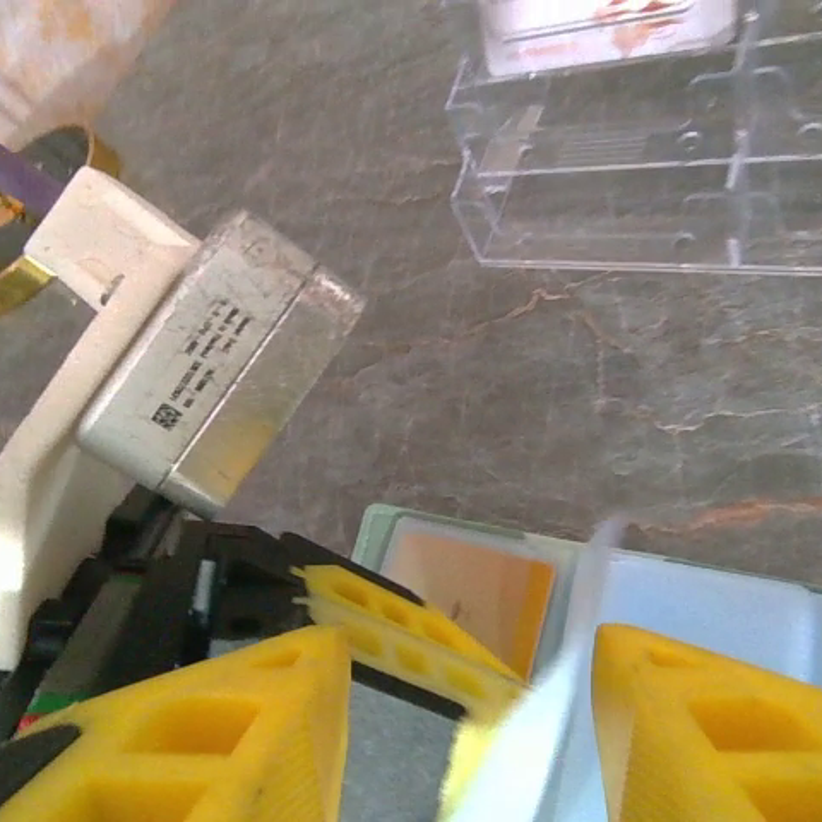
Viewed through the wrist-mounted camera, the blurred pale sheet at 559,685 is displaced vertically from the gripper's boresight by 7.2 centimetres down.
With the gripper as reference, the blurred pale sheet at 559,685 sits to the right.
